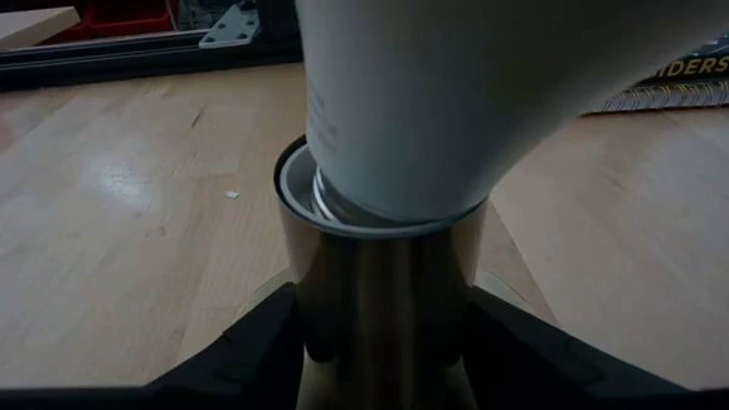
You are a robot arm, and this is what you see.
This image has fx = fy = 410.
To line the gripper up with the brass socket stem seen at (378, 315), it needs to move 0.003 m to the left.
